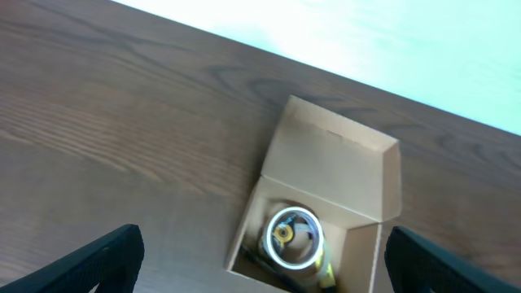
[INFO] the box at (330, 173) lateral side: right
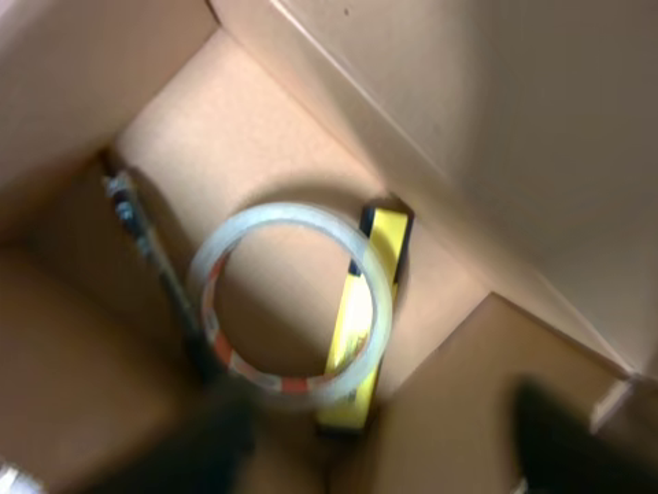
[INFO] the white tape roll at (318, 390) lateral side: left
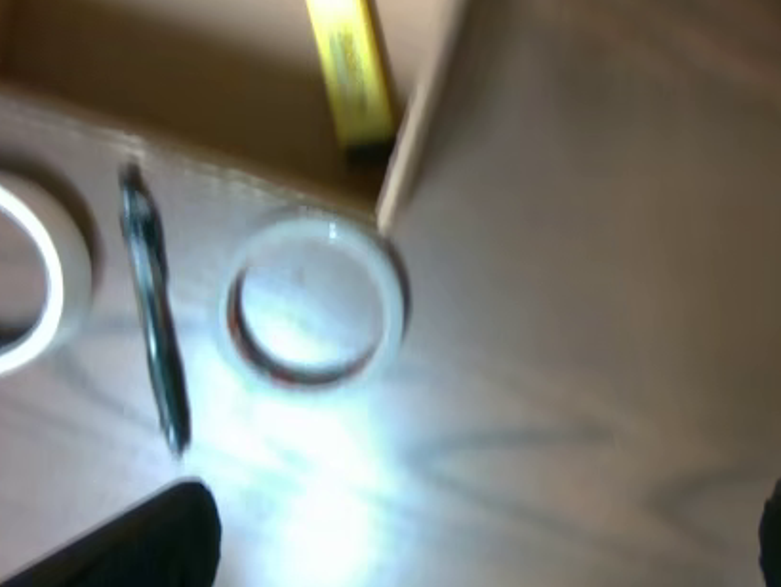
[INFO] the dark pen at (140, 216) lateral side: left
